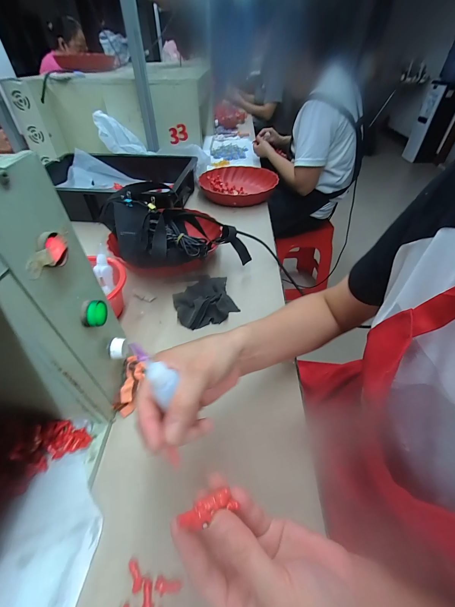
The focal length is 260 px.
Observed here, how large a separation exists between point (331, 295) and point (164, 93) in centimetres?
79.1

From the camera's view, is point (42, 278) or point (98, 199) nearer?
point (42, 278)

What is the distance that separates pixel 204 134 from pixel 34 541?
1.48 m

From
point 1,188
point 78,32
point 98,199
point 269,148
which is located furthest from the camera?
point 78,32

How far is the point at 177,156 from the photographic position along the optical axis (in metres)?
0.85

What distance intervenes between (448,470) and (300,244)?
1060mm

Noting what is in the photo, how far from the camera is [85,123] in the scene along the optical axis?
0.91 m

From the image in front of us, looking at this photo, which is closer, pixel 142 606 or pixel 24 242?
pixel 24 242

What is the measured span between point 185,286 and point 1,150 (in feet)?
3.70

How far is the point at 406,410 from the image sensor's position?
0.23m

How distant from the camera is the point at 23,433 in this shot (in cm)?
29.2

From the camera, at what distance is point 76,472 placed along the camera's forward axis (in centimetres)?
28.2

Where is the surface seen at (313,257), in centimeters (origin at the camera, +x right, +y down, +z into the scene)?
(51.7, -27.8, 157.8)

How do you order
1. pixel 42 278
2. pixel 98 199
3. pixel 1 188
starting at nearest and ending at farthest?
pixel 1 188
pixel 42 278
pixel 98 199

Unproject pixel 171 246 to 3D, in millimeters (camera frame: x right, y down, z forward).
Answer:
(-96, -98, 450)

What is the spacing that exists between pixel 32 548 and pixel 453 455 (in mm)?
365

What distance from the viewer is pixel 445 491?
7.40 inches

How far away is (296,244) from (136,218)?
0.81 metres

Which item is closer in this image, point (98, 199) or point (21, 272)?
point (21, 272)

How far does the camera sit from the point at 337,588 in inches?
6.22

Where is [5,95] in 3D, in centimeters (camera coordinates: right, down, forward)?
(-65.4, -61.1, 77.0)

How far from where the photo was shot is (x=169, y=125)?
87.8cm

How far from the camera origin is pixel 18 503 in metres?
0.26
